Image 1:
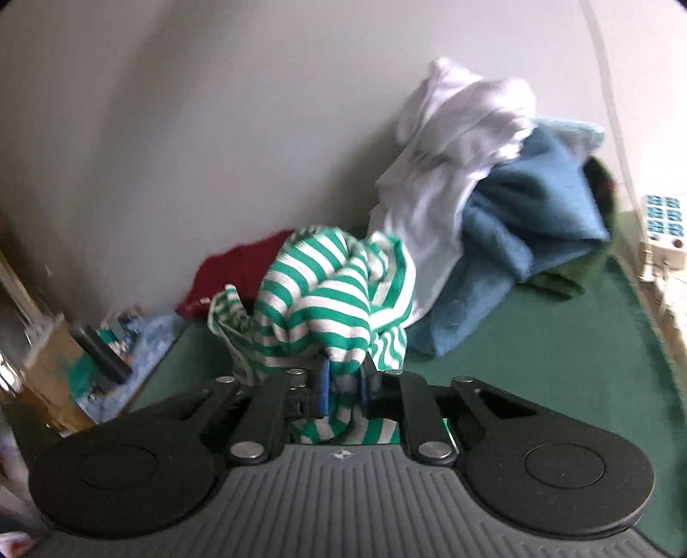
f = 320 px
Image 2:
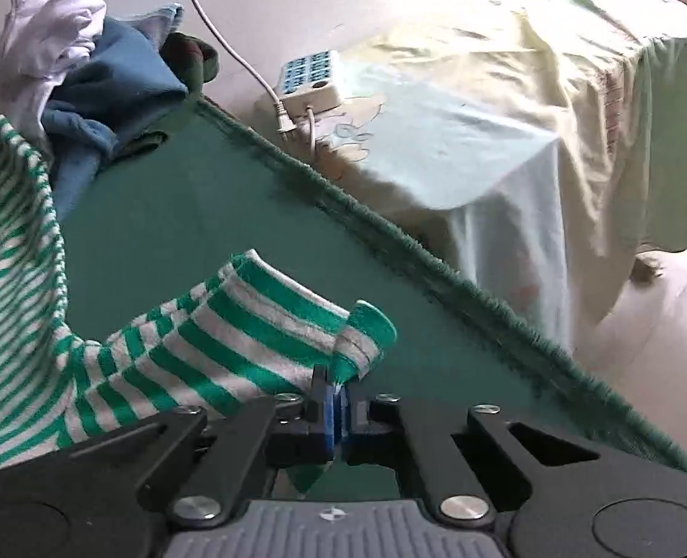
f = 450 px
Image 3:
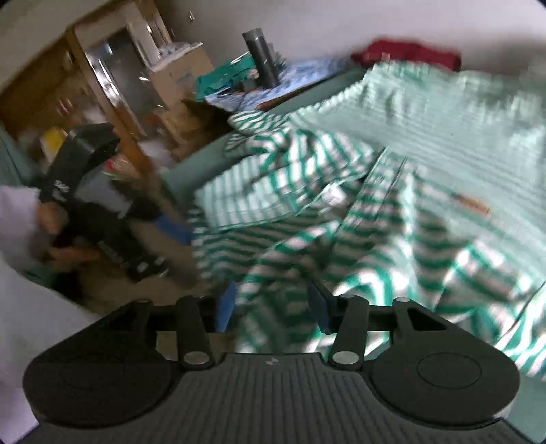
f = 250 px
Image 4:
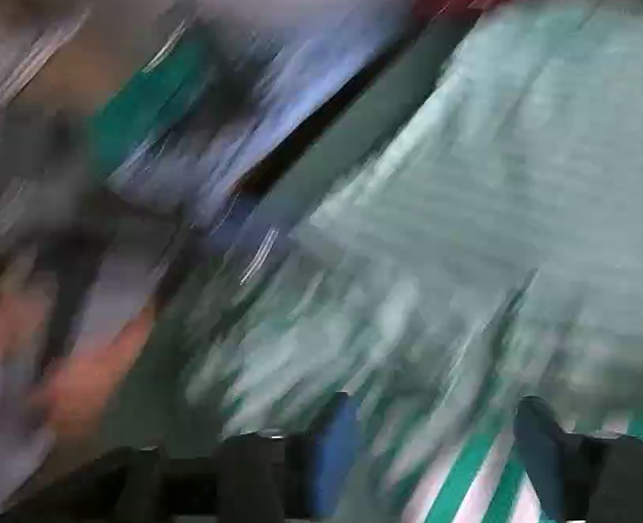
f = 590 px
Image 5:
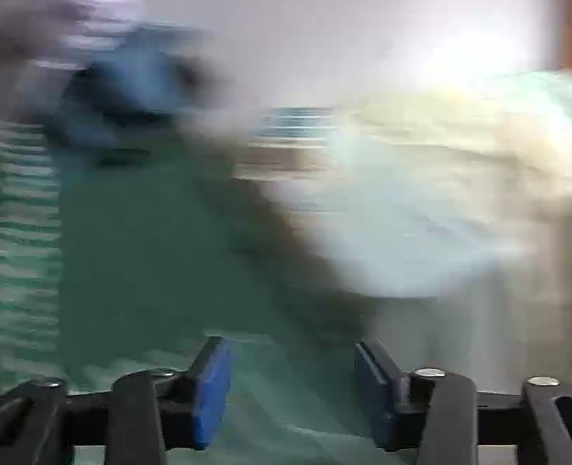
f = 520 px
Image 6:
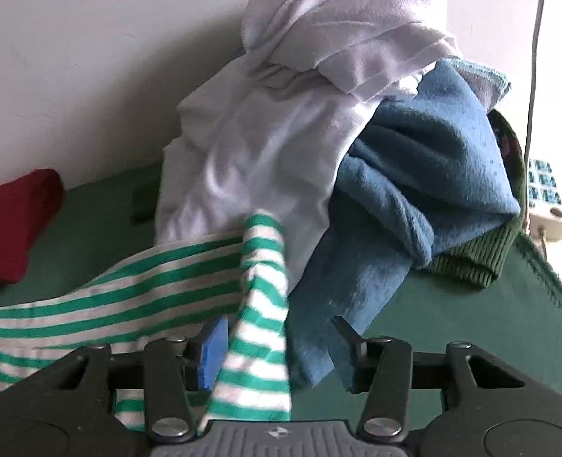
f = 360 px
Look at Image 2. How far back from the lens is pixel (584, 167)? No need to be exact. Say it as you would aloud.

Fifty-one centimetres

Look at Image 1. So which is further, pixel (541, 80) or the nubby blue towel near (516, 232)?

Pixel (541, 80)

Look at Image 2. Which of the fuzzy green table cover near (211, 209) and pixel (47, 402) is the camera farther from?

The fuzzy green table cover near (211, 209)

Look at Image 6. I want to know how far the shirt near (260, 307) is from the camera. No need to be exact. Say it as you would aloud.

Twenty centimetres

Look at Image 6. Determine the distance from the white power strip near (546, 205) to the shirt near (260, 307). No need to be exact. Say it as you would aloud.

Forty-three centimetres

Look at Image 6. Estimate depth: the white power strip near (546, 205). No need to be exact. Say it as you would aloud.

Thirty-nine centimetres

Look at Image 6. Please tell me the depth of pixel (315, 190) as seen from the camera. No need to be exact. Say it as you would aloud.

Twenty-three centimetres

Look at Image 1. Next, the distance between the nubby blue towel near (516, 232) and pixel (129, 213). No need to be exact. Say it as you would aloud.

Ninety-eight centimetres

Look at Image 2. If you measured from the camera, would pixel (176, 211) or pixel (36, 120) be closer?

Pixel (176, 211)

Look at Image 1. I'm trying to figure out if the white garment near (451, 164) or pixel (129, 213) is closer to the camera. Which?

The white garment near (451, 164)

